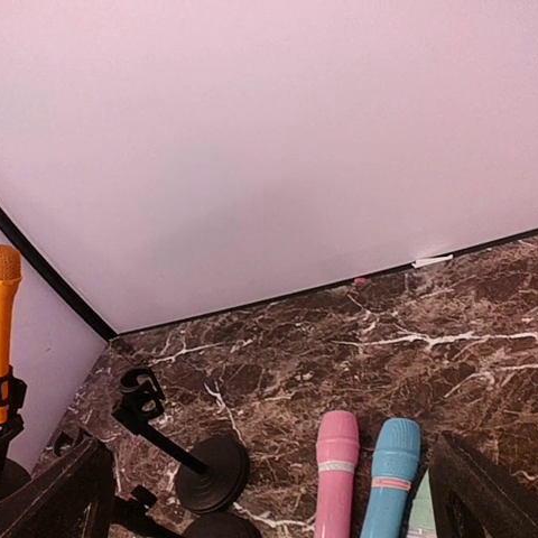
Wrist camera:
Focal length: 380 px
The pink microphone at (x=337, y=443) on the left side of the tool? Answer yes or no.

No.

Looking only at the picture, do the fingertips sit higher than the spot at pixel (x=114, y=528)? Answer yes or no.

Yes.

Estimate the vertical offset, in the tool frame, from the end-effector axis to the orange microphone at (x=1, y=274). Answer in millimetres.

Shift 66 mm down.

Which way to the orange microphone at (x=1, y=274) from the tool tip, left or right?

left

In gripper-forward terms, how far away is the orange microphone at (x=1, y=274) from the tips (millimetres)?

The orange microphone at (x=1, y=274): 248 mm.

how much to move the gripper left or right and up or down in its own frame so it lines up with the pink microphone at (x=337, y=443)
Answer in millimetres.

Go 65 mm right and 218 mm down.

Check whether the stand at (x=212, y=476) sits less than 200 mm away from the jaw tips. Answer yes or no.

No.

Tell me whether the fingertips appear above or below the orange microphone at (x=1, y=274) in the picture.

In the picture, the fingertips are below the orange microphone at (x=1, y=274).

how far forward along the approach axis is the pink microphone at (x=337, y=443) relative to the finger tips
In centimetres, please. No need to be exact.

Around 18 cm to go.

